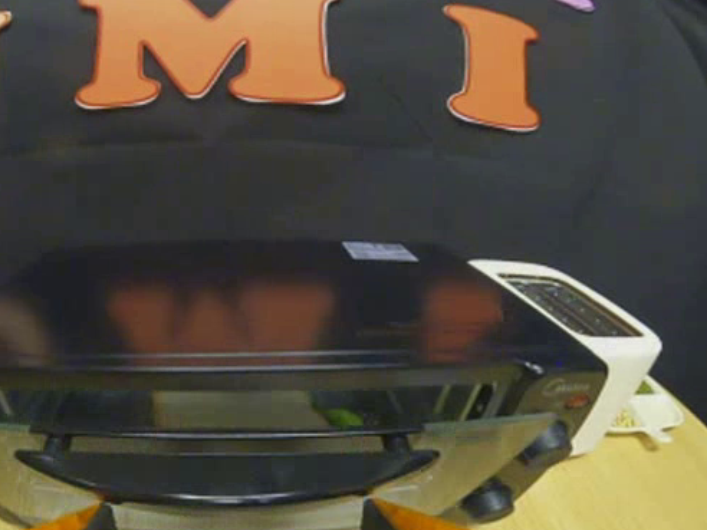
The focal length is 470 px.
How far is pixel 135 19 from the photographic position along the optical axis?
56.1 cm

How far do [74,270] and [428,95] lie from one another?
60.1cm

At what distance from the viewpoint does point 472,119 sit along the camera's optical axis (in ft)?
2.381

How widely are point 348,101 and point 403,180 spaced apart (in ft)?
0.536

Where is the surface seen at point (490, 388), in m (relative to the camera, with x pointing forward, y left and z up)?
(0.223, -0.071, -0.067)

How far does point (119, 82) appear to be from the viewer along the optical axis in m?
0.595

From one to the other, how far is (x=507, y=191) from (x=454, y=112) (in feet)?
0.576

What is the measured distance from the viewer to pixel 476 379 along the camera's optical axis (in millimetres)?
216

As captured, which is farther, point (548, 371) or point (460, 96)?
point (460, 96)

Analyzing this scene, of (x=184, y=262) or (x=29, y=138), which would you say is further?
(x=29, y=138)

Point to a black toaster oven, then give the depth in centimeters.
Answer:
[242,313], 24.6 centimeters

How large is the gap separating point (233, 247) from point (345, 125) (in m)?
0.405

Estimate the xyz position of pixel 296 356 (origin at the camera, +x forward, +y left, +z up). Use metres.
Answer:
(0.206, 0.025, -0.047)

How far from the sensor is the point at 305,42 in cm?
63.0

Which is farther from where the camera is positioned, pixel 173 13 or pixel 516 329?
pixel 173 13

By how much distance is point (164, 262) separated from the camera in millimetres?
324

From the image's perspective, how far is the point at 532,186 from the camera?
785mm

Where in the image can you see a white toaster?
[587, 336]

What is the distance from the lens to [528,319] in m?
0.278
